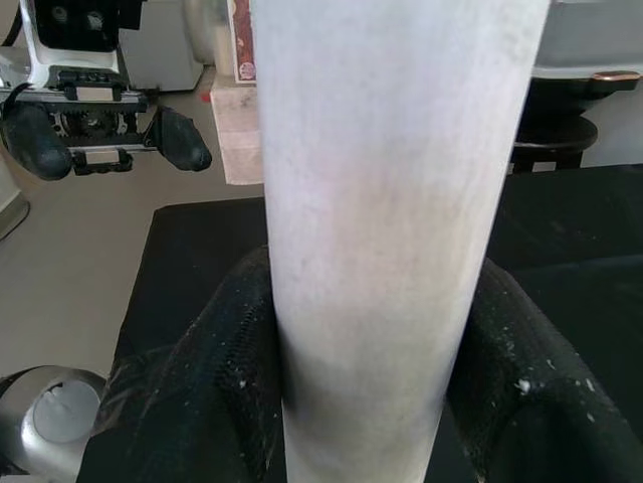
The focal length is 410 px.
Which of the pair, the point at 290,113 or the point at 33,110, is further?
the point at 33,110

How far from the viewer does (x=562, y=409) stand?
54mm

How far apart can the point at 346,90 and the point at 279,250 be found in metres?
0.03

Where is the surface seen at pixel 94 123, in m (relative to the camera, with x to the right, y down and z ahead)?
(-0.142, -0.072, 0.253)

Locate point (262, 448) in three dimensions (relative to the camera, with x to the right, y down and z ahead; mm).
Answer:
(-9, 33, 63)

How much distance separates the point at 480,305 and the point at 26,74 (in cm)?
29.6

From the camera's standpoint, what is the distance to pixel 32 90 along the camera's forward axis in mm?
236

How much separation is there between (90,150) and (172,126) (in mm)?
51

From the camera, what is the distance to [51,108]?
0.24 metres

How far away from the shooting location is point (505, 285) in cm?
7.0

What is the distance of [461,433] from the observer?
0.07 meters

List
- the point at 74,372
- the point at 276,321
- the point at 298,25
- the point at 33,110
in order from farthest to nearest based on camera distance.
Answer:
the point at 74,372 > the point at 33,110 > the point at 276,321 > the point at 298,25

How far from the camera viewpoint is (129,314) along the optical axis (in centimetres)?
34.8

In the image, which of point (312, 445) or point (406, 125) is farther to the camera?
point (312, 445)

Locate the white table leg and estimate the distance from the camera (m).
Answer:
(387, 201), 0.053 m

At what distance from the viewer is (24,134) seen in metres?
0.22

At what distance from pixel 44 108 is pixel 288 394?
0.802 feet

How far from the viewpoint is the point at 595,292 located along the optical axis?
38.3 cm
